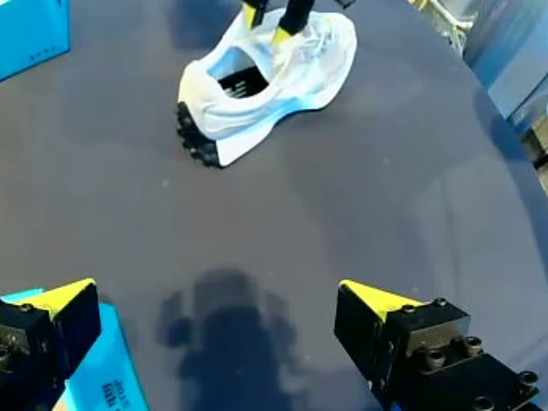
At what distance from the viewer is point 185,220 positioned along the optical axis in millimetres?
360

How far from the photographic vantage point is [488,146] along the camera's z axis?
44.2 cm

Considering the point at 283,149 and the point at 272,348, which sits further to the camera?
the point at 283,149

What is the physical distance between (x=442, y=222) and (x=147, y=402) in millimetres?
399

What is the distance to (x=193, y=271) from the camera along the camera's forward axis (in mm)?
343

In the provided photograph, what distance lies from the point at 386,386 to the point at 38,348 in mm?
88

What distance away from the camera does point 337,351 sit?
330 mm

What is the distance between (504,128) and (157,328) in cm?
58.6

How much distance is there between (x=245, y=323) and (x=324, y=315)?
0.083 meters

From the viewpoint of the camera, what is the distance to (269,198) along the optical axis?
38.0cm

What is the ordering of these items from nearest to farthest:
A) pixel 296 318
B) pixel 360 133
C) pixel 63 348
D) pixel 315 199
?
1. pixel 63 348
2. pixel 296 318
3. pixel 315 199
4. pixel 360 133

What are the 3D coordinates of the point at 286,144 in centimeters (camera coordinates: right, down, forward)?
(1.6, -7.4, 40.5)

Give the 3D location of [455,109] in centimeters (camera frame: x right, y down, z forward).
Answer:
(29.2, -13.7, 45.6)

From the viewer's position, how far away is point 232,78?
14.66 inches

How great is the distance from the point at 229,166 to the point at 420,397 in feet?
1.143

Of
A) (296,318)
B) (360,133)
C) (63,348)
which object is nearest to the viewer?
(63,348)

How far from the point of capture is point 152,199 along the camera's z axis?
0.364 meters

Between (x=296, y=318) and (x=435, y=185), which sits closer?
(x=296, y=318)

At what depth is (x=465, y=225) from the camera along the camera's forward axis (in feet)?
1.292

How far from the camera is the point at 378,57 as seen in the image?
0.475m

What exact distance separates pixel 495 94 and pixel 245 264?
0.825 metres

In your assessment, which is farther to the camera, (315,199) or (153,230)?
(315,199)

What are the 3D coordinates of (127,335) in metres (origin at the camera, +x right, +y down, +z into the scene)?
(-0.148, 0.143, 0.310)
